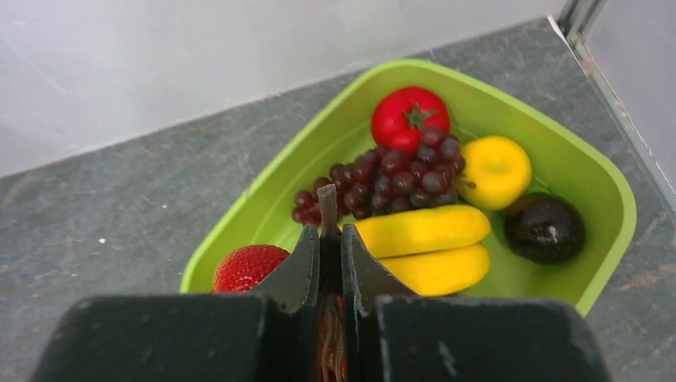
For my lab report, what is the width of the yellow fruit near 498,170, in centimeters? About 6.0 centimeters.
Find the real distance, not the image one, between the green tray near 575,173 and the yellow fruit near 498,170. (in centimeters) The distance is about 6.4 centimeters.
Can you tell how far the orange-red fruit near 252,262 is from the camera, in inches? Its depth is about 5.6 inches.
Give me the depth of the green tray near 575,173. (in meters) Maybe 0.302 meters.
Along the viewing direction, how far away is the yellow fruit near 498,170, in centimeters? Depth: 31.7 centimeters.
